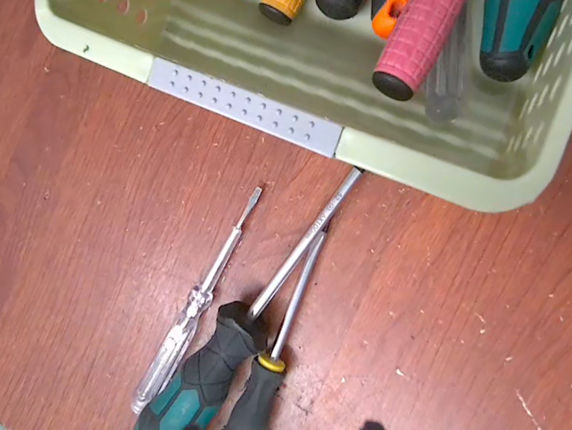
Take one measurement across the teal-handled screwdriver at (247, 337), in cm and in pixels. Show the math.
Real span ~ 2.8 cm
Opposite edges: (217, 314), (264, 350)
Span in the image = sqrt((264 - 217)**2 + (350 - 314)**2) = 59 px
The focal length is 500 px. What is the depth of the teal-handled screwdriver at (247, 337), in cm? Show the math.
Distance from the camera = focal length * real span / span in the image = 500 * 2.8 / 59 = 23.7 cm
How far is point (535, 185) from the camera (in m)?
0.15
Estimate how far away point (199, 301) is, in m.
0.27
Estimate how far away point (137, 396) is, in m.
0.27
